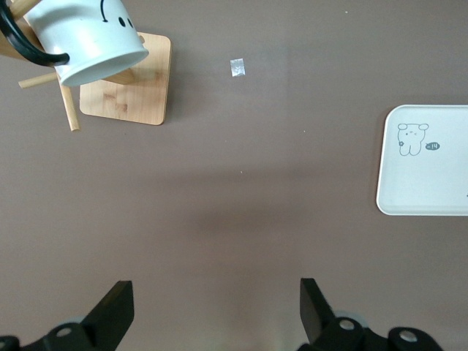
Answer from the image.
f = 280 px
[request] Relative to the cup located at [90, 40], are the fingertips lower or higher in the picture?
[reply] lower
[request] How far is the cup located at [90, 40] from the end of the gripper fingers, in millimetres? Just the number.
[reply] 239
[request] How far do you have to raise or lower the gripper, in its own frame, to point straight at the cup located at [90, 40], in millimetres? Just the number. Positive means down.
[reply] -178
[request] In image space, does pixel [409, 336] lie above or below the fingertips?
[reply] below
